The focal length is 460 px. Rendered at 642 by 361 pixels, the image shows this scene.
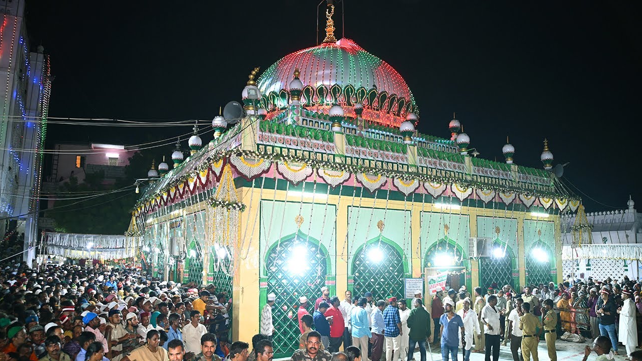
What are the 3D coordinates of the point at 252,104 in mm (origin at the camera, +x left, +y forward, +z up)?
(1814, 12225, 1994)

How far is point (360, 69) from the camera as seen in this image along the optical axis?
1669cm

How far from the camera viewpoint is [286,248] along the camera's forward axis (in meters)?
12.1

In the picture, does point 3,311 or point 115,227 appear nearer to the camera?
point 3,311

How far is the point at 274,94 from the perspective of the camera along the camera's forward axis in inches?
648

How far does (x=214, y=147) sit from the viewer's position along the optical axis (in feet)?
42.9

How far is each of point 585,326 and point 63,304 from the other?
43.8 ft

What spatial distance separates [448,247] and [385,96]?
5672 mm

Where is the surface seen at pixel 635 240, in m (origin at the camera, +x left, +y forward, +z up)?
(-16.39, 24.23, -3.13)

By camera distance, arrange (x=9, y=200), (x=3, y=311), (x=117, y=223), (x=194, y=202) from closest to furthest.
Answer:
1. (x=3, y=311)
2. (x=194, y=202)
3. (x=9, y=200)
4. (x=117, y=223)

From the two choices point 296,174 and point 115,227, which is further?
point 115,227

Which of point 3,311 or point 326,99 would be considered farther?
point 326,99

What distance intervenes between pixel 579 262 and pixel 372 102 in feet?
49.6

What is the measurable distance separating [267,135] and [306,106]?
4.77 m

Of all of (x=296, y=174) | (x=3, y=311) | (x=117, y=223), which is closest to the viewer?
(x=3, y=311)

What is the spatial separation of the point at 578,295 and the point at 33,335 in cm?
1361

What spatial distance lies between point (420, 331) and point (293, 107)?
25.2 feet

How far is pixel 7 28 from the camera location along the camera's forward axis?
1862cm

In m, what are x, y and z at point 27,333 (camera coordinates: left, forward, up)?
(4.35, 6.88, -2.26)

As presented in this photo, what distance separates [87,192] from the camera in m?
24.9

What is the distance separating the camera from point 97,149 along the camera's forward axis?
152 feet

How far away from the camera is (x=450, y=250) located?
1514 cm

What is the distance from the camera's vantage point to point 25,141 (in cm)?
2433
